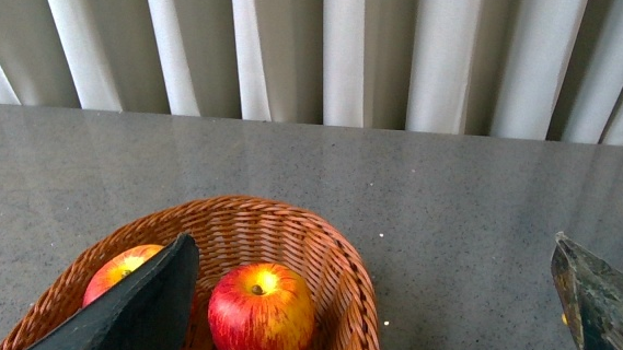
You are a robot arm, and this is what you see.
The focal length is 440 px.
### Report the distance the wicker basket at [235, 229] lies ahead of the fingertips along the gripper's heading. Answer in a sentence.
The remaining forward travel before the fingers are even with the wicker basket is 24.0 cm.

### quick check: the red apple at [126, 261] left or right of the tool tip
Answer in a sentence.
To reach the red apple at [126, 261], the hand has to go left.

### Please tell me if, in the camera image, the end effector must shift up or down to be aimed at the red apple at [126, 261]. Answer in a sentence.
In the camera picture, the vertical way to aim at the red apple at [126, 261] is down.

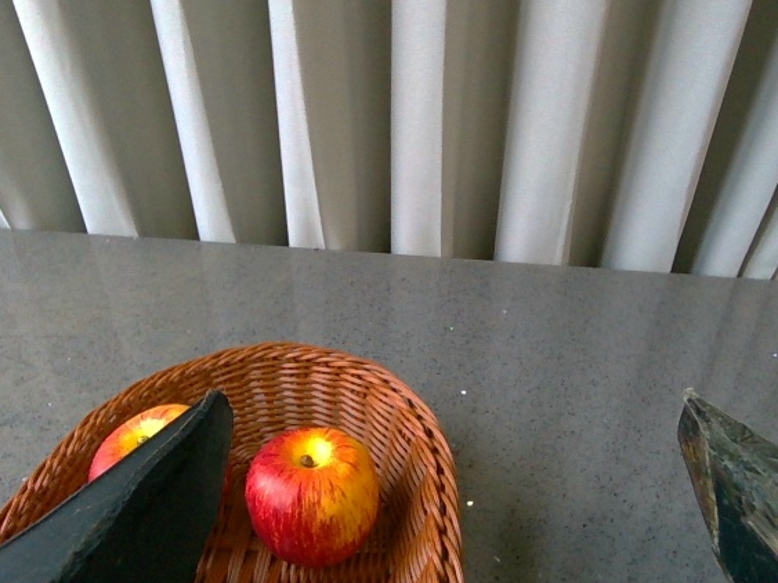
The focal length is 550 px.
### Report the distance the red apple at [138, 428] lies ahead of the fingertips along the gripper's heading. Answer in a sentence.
The remaining forward travel before the fingers are even with the red apple at [138, 428] is 16.6 cm.

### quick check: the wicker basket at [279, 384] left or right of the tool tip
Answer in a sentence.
To reach the wicker basket, the hand has to go left.

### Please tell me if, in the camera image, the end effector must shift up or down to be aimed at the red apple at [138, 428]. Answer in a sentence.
In the camera picture, the vertical way to aim at the red apple at [138, 428] is down.

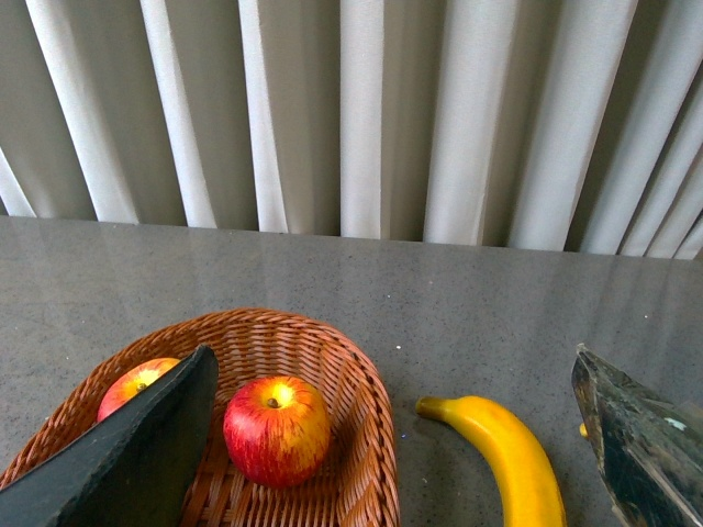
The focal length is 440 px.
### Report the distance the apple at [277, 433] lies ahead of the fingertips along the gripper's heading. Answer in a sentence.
The remaining forward travel before the fingers are even with the apple at [277, 433] is 11.3 cm.

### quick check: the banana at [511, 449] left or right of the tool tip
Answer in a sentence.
To reach the banana at [511, 449], the hand has to go right.

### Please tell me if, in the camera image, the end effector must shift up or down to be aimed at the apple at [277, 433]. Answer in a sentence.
In the camera picture, the vertical way to aim at the apple at [277, 433] is down.

